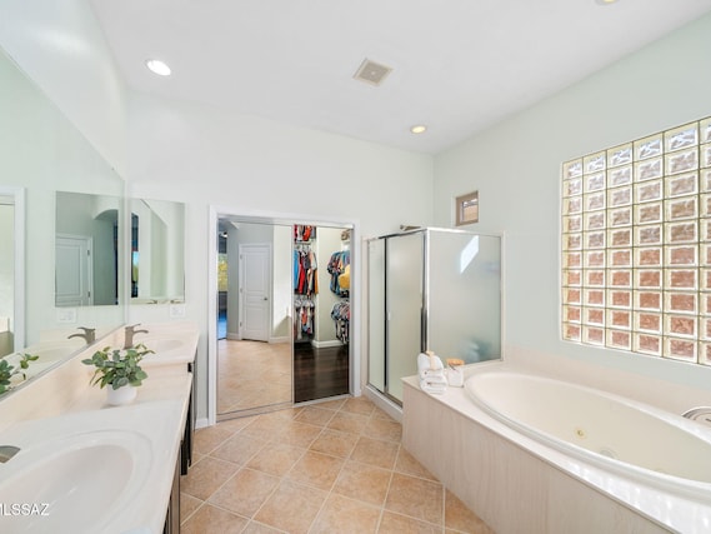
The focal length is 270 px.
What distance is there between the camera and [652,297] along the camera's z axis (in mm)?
1863

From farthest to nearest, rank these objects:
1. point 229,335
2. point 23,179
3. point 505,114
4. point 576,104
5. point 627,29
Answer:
1. point 229,335
2. point 505,114
3. point 576,104
4. point 627,29
5. point 23,179

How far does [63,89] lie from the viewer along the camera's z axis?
1126 millimetres

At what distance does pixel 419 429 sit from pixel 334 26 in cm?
268

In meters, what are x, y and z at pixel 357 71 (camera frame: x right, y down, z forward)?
(0.01, -1.41, 1.98)

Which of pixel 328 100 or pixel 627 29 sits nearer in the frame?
pixel 627 29

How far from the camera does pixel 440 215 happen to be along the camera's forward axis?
132 inches

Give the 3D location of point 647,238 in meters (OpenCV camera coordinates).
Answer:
(1.87, -0.19, 1.89)

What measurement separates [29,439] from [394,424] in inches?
91.1

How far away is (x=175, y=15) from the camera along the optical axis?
4.88ft

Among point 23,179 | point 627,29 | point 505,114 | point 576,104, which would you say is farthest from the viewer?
point 505,114

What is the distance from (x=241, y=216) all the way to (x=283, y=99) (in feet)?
3.49

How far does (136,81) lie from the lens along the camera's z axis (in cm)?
200

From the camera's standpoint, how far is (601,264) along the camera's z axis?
2.10 meters

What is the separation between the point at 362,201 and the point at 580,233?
1.90 meters

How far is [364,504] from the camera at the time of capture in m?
1.59

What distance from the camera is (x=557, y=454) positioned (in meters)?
1.32

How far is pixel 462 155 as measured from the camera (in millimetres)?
3076

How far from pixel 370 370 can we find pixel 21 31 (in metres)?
3.20

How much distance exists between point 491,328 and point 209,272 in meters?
2.65

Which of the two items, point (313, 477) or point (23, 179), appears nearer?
point (23, 179)

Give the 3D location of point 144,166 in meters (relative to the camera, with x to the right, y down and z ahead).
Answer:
(-1.72, -0.81, 2.11)

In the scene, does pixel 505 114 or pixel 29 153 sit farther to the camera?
pixel 505 114
